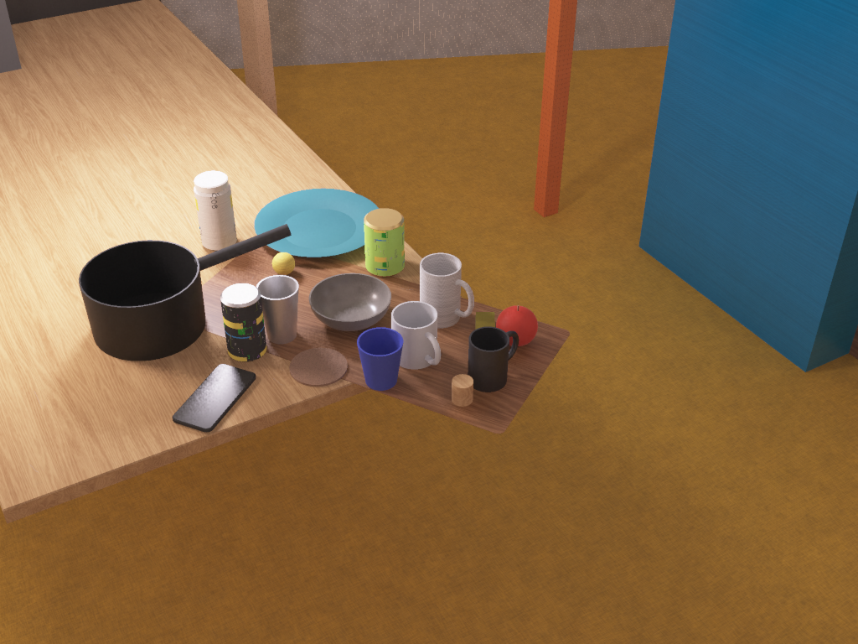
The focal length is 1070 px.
(1) Could you tell me how far apart the mug @ x=490, y=357 and the cup @ x=280, y=307 really are? No need to be exact.
Solution: 0.4 metres.
(2) What is the distance between the camera and the mug @ x=490, y=357? No need to be exact.
Solution: 1.7 metres.
(3) i need the depth for point x=476, y=373
No need to be exact.
Solution: 1.7 metres.
(4) Point x=834, y=176 or point x=555, y=48, farther from camera?
Solution: Point x=555, y=48.
